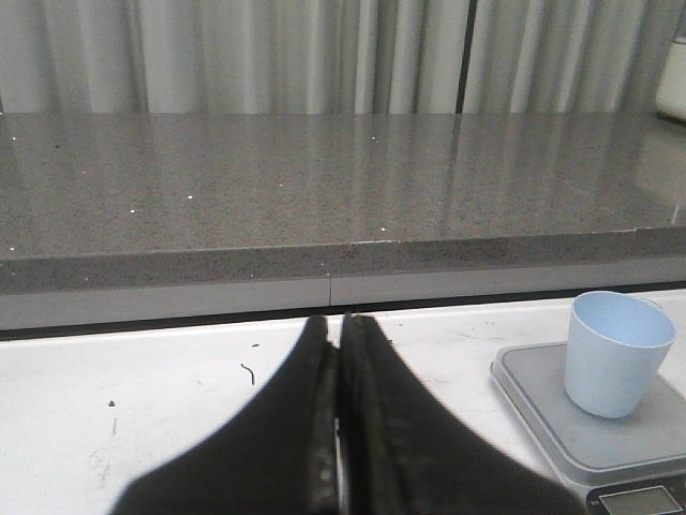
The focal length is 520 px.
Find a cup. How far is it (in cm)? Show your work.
Pixel: (604, 343)
Opposite edges: (600, 416), (630, 296)
Span in the image = √((630 - 600)² + (416 - 296)²) = 124 px
Real span ≈ 10.2 cm
Distance from the camera = focal length · real span / span in the image = 520 · 10.2 / 124 = 42.8 cm
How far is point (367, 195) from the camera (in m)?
0.714
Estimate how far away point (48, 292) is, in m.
0.549
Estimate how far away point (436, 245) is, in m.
0.600
